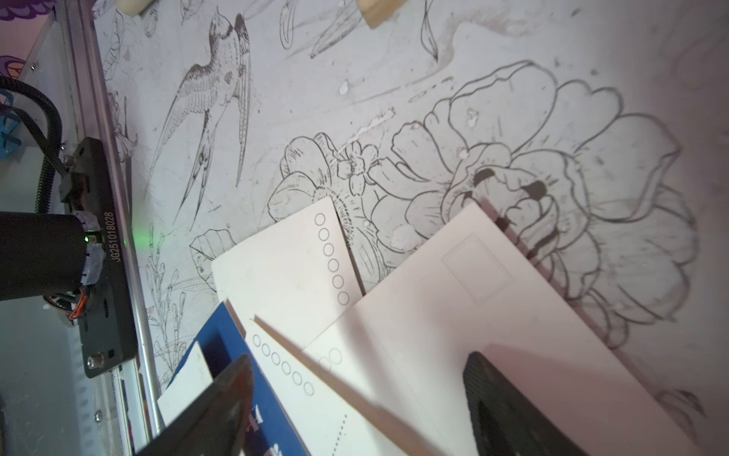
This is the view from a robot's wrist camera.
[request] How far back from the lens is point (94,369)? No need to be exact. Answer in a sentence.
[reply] From the lens, point (94,369) is about 22 cm away.
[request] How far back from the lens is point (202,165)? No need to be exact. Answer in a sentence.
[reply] From the lens, point (202,165) is about 18 cm away.
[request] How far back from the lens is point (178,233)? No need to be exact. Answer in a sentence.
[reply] From the lens, point (178,233) is about 19 cm away.
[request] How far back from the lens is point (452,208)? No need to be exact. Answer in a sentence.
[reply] From the lens, point (452,208) is about 11 cm away.
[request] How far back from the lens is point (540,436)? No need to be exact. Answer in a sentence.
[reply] From the lens, point (540,436) is about 6 cm away.
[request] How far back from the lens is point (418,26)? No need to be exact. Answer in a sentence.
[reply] From the lens, point (418,26) is about 12 cm away.
